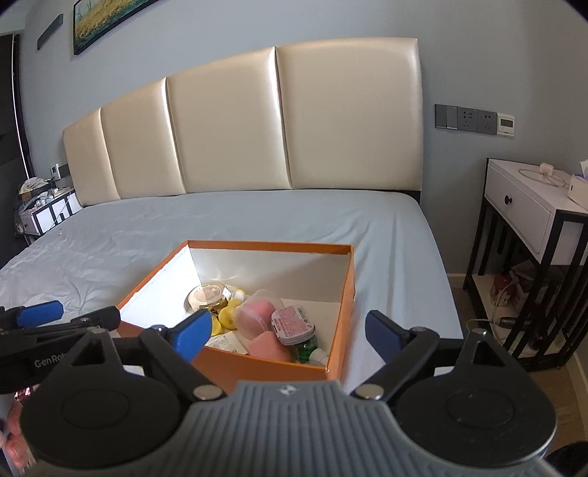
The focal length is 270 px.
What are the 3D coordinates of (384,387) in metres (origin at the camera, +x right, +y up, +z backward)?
(0.023, -0.034, -0.059)

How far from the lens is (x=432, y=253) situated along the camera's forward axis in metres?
0.554

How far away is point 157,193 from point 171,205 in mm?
208

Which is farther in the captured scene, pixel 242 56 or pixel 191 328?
pixel 242 56

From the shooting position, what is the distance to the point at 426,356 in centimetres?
7.1

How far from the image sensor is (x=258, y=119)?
881 mm

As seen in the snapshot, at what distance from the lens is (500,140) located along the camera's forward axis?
2.425ft

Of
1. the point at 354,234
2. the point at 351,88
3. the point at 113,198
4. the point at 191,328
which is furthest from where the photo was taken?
the point at 113,198

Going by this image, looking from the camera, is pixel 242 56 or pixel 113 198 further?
pixel 113 198

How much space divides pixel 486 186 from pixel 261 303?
35.94 inches

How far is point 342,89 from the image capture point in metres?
0.756

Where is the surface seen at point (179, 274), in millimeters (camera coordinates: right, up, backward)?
(-195, -48, -460)

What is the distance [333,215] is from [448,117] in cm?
57.1

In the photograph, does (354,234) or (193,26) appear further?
(193,26)

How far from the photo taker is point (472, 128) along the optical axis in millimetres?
762

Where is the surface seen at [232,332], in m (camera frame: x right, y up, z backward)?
(-0.091, -0.136, -0.419)

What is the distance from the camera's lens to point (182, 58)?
34.26 inches

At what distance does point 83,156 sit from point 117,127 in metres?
0.369

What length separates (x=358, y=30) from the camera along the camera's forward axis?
0.692m

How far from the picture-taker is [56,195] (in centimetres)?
129.9

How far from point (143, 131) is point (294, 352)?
1.140 metres

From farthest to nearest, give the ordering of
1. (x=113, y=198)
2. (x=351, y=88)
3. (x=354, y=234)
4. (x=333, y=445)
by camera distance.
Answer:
1. (x=113, y=198)
2. (x=351, y=88)
3. (x=354, y=234)
4. (x=333, y=445)

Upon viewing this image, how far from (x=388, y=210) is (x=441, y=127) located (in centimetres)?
40.9
